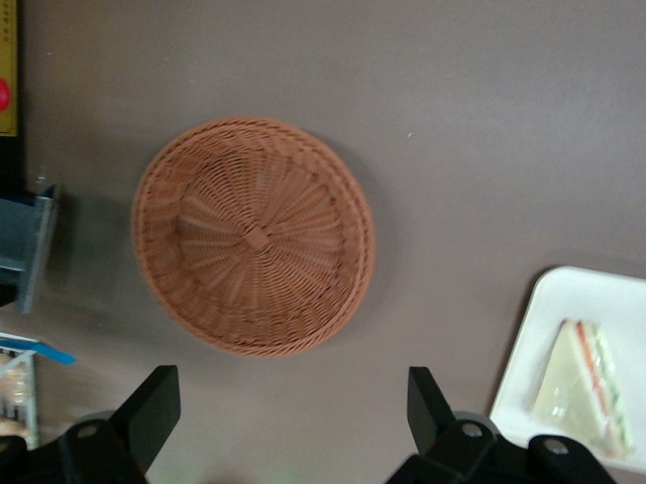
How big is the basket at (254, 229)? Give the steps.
Real size ≈ 28.9 cm
Opposite edges: (133, 236), (373, 236)
Size in pixels = 373 − 133 = 240 px
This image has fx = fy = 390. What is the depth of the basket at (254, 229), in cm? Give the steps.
Depth = focal length × real size / size in pixels = 390 × 28.9 / 240 = 47.0 cm
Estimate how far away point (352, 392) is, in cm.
56.6
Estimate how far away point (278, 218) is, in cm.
48.4
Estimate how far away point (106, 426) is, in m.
0.108
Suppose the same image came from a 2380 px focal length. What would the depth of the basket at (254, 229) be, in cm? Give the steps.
Depth = focal length × real size / size in pixels = 2380 × 28.9 / 240 = 286.6 cm
